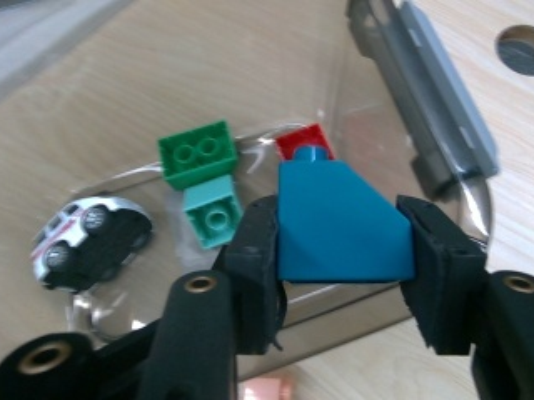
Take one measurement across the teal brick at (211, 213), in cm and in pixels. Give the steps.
Physical span ≈ 3.1 cm
Edge pixels: (189, 221), (238, 204)
Span in pixels = √((238 − 189)² + (221 − 204)²) = 52 px
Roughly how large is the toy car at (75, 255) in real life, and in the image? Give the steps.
Physical span ≈ 6.4 cm
Edge pixels: (45, 286), (130, 201)
Span in pixels = √((130 − 45)² + (286 − 201)²) = 120 px
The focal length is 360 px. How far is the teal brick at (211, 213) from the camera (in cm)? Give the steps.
Depth = focal length × physical span ÷ span in pixels = 360 × 3.1 ÷ 52 = 21.5 cm
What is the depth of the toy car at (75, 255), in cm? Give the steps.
Depth = focal length × physical span ÷ span in pixels = 360 × 6.4 ÷ 120 = 19.2 cm
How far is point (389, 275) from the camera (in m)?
0.084
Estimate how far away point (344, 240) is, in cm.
8.9
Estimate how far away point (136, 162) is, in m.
0.265
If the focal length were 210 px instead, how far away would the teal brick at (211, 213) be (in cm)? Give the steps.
Depth = focal length × physical span ÷ span in pixels = 210 × 3.1 ÷ 52 = 12.5 cm
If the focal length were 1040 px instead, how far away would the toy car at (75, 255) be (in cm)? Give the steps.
Depth = focal length × physical span ÷ span in pixels = 1040 × 6.4 ÷ 120 = 55.5 cm
